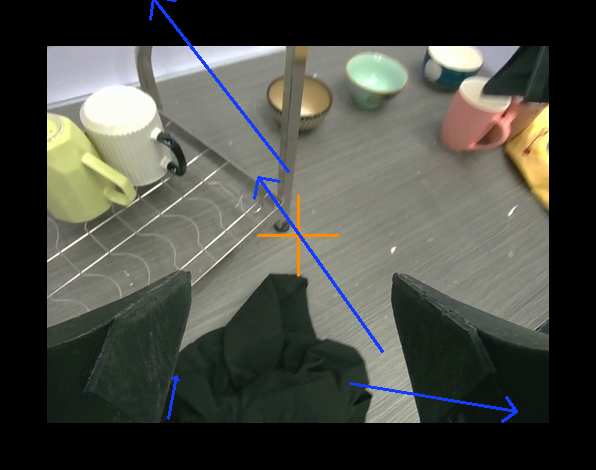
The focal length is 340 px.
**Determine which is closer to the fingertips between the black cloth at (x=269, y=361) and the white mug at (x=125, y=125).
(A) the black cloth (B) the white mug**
A

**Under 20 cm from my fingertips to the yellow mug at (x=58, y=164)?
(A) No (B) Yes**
A

